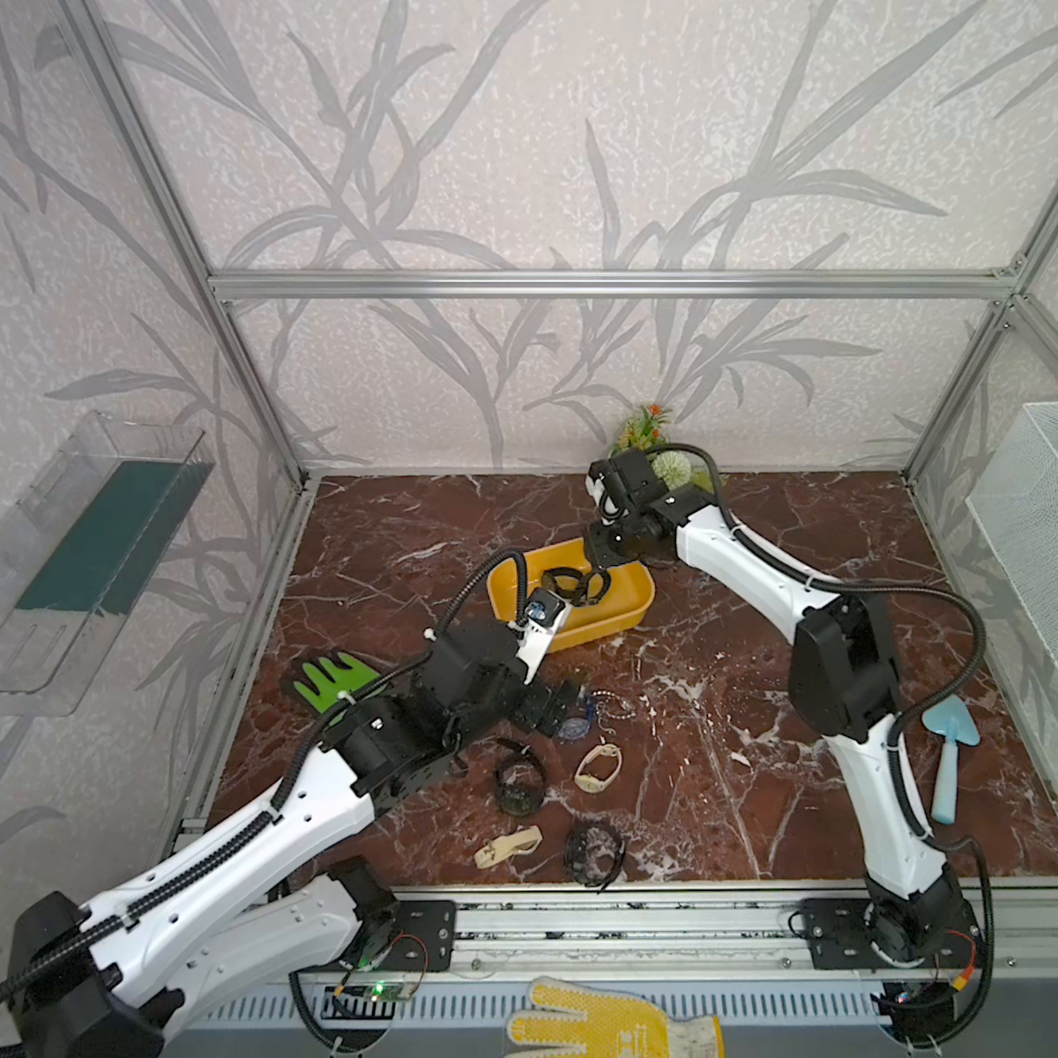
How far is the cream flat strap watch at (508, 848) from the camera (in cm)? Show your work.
Edge pixels: (474, 862), (543, 834)
Real size ≈ 8.8 cm
Size in the image = √((543 - 474)² + (862 - 834)²) = 74 px
Focal length ≈ 650 px
Depth = focal length · real size / size in the image = 650 · 8.8 / 74 = 77.3 cm
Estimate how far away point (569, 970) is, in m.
0.736
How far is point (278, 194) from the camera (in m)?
0.878
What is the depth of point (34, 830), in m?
0.683
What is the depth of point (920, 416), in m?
1.185
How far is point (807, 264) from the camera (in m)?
0.969
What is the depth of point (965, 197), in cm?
89.0
